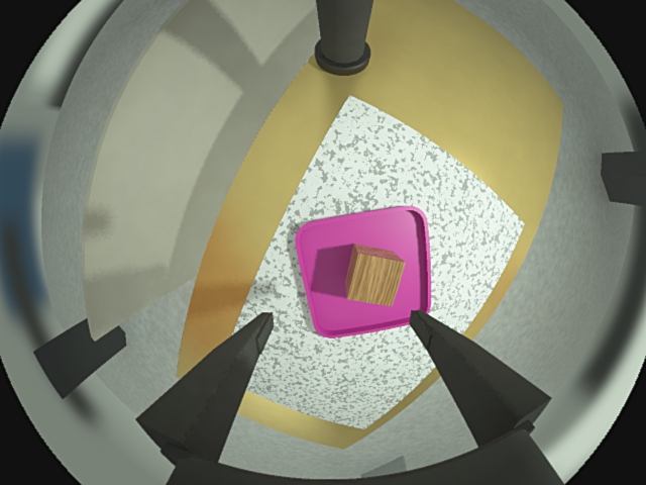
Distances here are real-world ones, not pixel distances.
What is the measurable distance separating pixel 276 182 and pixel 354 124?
0.145m

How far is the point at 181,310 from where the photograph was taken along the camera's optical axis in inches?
45.52

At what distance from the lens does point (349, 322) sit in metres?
0.335

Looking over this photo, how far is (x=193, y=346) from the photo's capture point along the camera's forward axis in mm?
377

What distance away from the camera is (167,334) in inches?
48.02

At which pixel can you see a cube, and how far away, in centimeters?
(373, 275), 25.3 centimeters

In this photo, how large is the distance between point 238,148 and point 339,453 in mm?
2673

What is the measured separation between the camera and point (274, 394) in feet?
1.273

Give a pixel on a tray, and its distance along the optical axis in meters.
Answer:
(333, 262), 0.316 meters

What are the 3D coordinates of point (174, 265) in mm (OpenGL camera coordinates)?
(-553, -84, -654)

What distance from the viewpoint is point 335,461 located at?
1483 millimetres

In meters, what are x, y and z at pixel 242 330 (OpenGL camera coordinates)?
(-0.051, -0.056, -0.121)

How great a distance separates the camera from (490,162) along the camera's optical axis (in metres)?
0.271

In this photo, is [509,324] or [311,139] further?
[509,324]

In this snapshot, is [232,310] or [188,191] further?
[188,191]

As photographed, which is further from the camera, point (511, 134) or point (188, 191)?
point (188, 191)

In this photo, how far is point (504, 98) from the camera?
0.240 metres

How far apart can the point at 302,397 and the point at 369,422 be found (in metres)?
0.203

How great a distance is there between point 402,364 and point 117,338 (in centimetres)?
232.5
